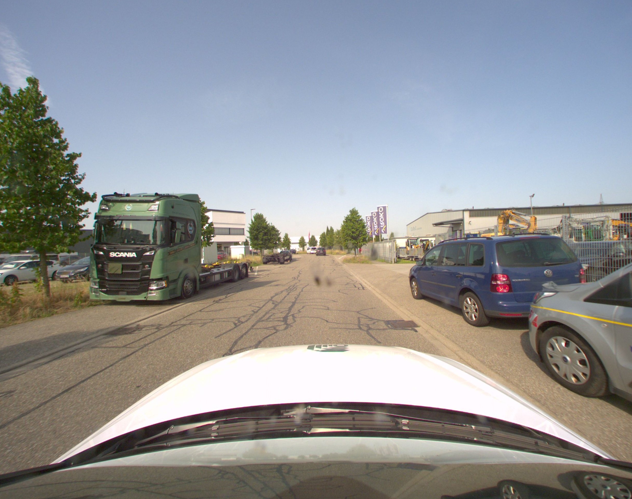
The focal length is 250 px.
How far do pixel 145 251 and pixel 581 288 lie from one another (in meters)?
9.40

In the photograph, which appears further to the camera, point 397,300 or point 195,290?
point 195,290

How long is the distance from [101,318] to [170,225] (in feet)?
10.2

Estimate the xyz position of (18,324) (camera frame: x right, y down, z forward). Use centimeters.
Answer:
(-704, 175, 622)

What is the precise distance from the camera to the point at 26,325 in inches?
236

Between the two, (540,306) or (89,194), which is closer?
(540,306)

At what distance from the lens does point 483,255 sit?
4.25 m

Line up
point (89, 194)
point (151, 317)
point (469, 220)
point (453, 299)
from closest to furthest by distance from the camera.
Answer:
point (453, 299) < point (151, 317) < point (89, 194) < point (469, 220)

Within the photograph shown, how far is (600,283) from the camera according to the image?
2.14 metres

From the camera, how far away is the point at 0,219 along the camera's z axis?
21.3 ft

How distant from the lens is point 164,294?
26.1 feet

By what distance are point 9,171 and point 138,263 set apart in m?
3.58

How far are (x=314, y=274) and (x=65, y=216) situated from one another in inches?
453

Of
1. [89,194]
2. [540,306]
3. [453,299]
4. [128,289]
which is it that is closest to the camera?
[540,306]

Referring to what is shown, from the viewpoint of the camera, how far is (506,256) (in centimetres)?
411

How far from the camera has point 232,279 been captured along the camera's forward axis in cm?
1349

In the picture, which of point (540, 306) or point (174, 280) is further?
point (174, 280)

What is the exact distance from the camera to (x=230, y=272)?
518 inches

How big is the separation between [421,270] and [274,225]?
3386cm

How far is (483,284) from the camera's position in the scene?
424cm

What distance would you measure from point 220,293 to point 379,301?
6227mm

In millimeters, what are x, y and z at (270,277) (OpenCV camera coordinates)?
(-2750, 1709, 15477)

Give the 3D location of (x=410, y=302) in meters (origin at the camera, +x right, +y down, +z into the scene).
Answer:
(2.60, 1.44, 6.78)
